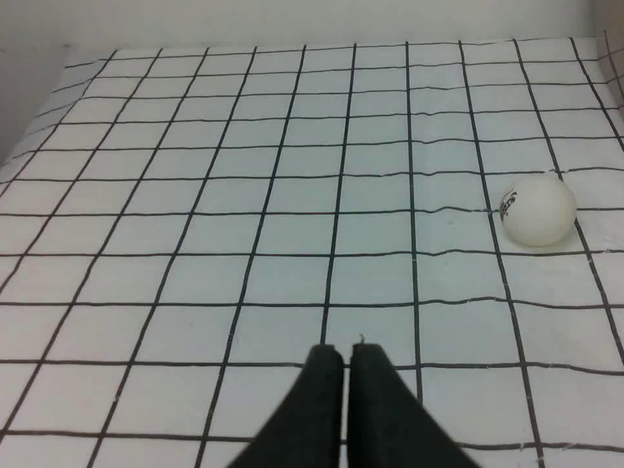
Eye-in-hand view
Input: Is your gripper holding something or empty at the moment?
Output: Empty
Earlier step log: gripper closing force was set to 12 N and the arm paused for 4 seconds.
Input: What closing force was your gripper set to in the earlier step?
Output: The gripper closing force was set to 12 N.
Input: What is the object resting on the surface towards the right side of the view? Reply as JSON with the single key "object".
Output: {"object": "white ball"}
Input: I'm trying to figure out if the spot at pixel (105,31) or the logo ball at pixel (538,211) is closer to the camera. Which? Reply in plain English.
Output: The logo ball at pixel (538,211) is nearer the lens.
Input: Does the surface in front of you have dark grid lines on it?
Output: Yes, it does.
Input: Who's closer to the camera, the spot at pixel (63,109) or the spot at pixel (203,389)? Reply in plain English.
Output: The spot at pixel (203,389) is nearer the lens.
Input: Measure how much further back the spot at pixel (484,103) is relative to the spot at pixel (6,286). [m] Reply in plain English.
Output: Looks like 0.100 metres.
